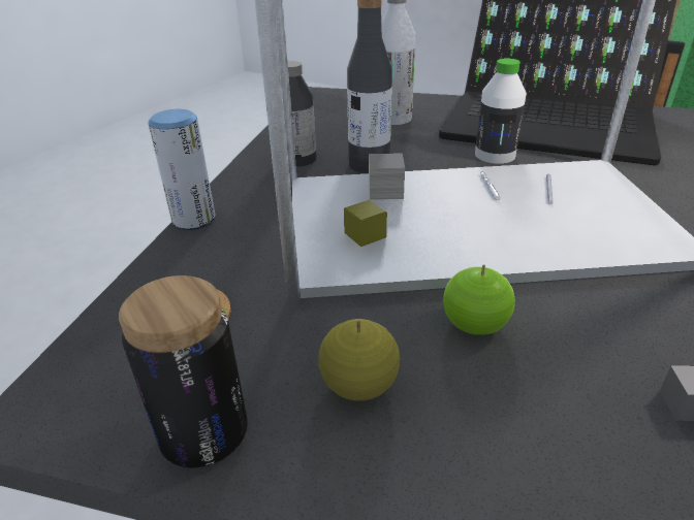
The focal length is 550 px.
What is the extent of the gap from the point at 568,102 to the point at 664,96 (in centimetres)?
90.3

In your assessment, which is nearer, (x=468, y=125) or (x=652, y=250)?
(x=652, y=250)

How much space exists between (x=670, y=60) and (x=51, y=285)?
2.241 metres

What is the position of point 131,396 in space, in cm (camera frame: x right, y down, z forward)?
(-17.7, 11.2, 44.7)

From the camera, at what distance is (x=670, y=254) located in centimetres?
57.4

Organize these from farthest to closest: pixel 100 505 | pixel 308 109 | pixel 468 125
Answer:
1. pixel 468 125
2. pixel 308 109
3. pixel 100 505

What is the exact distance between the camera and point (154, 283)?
35.8cm

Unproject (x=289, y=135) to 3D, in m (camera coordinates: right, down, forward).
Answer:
(-0.074, -0.160, 0.699)

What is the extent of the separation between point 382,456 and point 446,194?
0.387m

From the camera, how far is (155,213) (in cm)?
253.6

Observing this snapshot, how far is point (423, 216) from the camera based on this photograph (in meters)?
0.650

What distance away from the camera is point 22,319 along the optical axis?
1932 millimetres

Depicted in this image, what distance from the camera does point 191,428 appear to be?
0.361 metres

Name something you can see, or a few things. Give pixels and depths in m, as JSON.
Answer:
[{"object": "can", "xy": [182, 167], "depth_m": 0.609}, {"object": "block", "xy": [365, 223], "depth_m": 0.583}, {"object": "bottle", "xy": [501, 115], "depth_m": 0.752}, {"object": "jar", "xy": [185, 368], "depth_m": 0.331}]

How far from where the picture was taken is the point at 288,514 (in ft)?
1.184

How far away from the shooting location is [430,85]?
249.0 centimetres

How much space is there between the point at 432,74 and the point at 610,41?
1.585 metres

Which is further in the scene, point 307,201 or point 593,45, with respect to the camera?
point 593,45
